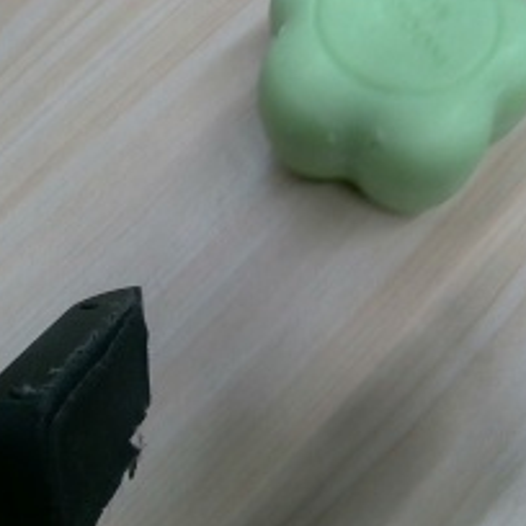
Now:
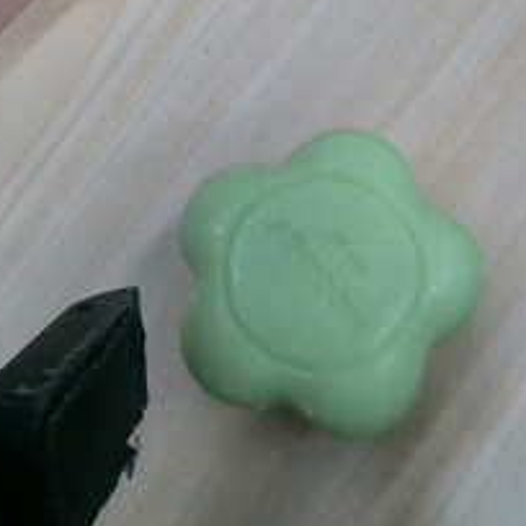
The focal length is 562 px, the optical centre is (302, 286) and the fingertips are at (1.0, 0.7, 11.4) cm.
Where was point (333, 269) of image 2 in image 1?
[419, 12]
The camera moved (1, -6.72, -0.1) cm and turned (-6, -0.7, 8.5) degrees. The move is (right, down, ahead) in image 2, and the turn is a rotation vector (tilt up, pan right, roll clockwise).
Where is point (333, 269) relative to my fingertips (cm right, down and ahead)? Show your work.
In image 1: (419, 12)
Lens distortion: small
Corrected for the turn = (419, 12) rotated by (6, 0.7, -8.5) degrees = (385, -82)
Parallax in y = -82 - 269 = -351 px
Pixels from centre = -82 - 286 = -368 px
Depth = (focal length · move down - pixels from centre · move ahead) / parallax = (562 · (-6.72) - (-368) · (-0.1)) / (-351) = (-3776.64 - 36.8) / (-351) = -3813.44 / (-351) = 10.9 cm
Right of the camera = (x - centre x) · depth / focal length = (333 - 302) · 10.9 / 562 = 0.6 cm
Down from the camera = (y - centre y) · depth / focal length = (269 - 286) · 10.9 / 562 = -0.3 cm
Offset = (right, down, depth) - fingertips = (0.6, -0.3, 10.9) - (1.0, 0.7, 11.4) = (-0.4, -1.0, -0.5) cm
Between the fingers? maybe
